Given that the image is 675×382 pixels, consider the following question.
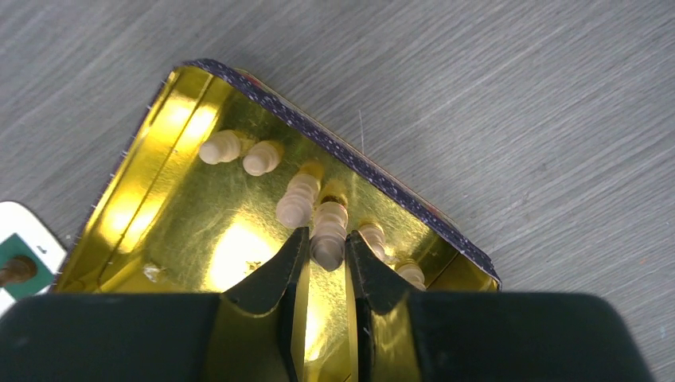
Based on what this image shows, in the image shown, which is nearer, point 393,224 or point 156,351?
point 156,351

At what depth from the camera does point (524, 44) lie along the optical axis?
17.6 cm

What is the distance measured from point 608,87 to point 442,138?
0.294ft

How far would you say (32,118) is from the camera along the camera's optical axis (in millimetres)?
193

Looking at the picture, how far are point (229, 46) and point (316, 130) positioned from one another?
8.1cm

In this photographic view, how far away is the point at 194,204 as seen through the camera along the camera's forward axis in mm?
201

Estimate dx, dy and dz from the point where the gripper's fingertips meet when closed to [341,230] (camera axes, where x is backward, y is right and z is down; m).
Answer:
(0.004, 0.007, -0.003)

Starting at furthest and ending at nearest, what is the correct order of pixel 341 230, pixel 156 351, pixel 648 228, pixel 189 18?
pixel 648 228
pixel 189 18
pixel 341 230
pixel 156 351

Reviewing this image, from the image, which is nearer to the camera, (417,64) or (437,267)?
(417,64)

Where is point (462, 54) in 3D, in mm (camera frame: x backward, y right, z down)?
(-178, 67, -73)

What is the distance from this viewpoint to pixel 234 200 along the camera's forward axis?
0.200 meters

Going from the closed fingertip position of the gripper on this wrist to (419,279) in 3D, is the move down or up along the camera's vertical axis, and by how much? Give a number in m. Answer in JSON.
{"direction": "down", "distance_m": 0.029}

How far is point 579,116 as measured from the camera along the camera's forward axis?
184 mm

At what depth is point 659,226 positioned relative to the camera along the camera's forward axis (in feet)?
0.652

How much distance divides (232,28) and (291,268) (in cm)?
14.1

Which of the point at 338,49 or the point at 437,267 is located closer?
the point at 338,49

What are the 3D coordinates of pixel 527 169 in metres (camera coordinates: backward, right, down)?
(-0.193, 0.109, -0.015)

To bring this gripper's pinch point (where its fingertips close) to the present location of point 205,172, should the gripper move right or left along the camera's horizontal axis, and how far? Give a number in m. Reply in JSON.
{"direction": "left", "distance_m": 0.070}

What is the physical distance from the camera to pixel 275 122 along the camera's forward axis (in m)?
0.186

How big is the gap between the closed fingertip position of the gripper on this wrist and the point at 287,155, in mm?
62

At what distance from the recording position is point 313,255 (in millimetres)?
134

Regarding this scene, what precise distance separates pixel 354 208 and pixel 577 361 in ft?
0.548

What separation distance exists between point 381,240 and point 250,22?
13.5 cm

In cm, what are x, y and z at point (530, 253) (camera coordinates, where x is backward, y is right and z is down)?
(-20.6, 11.9, 3.5)

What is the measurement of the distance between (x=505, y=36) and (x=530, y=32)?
0.012 meters

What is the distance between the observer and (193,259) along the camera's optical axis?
0.211 metres

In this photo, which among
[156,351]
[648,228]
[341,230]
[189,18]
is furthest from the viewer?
[648,228]
